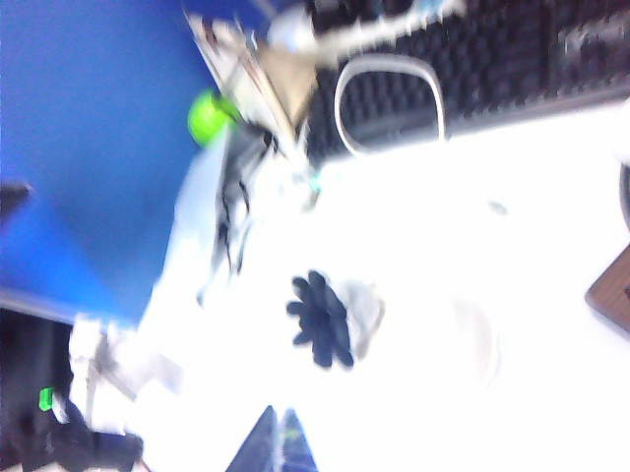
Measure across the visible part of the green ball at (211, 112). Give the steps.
Physical size ≈ 7.2 cm
Edge pixels: (191, 133), (224, 99)
Size in pixels = √((224 − 191)² + (133 − 99)²) = 47 px
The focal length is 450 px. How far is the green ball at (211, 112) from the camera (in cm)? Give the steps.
Distance from the camera = focal length × physical size / size in pixels = 450 × 7.2 / 47 = 68.9 cm
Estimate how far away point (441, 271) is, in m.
0.406
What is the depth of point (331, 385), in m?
0.432
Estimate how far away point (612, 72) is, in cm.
34.1
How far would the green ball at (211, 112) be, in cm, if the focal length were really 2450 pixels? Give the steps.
Distance from the camera = focal length × physical size / size in pixels = 2450 × 7.2 / 47 = 375.3 cm
